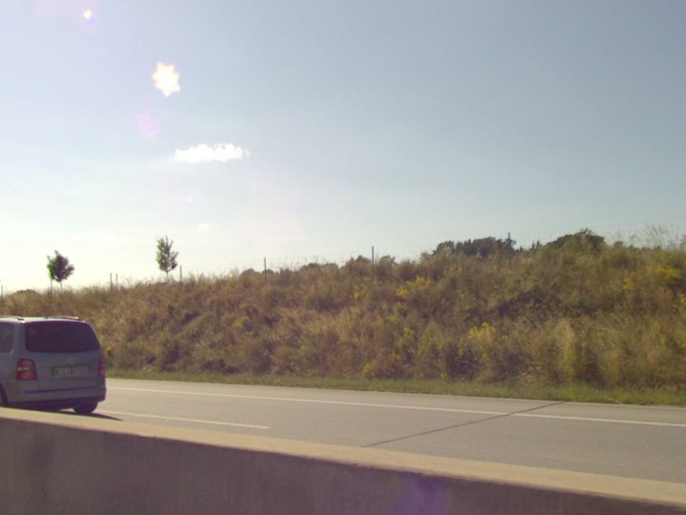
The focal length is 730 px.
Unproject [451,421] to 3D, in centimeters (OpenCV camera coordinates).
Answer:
(161, 239, 1103)

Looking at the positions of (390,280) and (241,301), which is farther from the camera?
(241,301)

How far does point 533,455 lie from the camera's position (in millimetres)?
7640

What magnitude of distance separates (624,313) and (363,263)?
9.80 m

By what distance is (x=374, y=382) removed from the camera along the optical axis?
17.6m

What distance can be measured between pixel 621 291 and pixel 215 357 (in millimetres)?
14284

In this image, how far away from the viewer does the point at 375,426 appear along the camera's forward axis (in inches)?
400

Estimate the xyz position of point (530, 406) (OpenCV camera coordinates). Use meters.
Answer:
(3.29, 2.56, 13.24)

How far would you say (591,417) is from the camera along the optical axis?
11.3 m

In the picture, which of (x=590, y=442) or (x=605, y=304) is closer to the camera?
(x=590, y=442)

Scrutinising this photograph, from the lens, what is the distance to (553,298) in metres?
21.0

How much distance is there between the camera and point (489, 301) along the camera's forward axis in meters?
22.5

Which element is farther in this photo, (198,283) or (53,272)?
(53,272)

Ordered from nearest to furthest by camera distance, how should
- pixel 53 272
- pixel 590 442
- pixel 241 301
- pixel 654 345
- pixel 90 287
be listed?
pixel 590 442
pixel 654 345
pixel 241 301
pixel 90 287
pixel 53 272

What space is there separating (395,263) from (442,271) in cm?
188

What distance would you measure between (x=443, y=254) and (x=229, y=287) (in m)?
9.61

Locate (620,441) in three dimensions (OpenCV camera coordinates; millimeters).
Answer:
(3217, 2101, 8815)

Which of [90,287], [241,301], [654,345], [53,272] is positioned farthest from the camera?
[53,272]

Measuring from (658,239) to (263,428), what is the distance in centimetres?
1583

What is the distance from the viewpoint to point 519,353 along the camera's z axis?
63.2 ft

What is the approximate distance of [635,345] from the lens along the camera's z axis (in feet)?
59.2

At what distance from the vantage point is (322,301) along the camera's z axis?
26.2 m

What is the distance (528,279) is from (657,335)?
4453 mm
